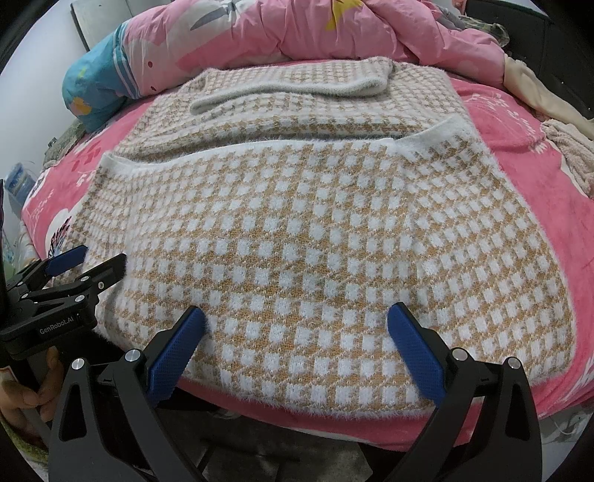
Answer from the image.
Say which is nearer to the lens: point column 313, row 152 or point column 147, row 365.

Point column 147, row 365

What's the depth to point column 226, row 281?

Roughly 11.8 centimetres

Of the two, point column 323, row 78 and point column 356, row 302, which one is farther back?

Point column 323, row 78

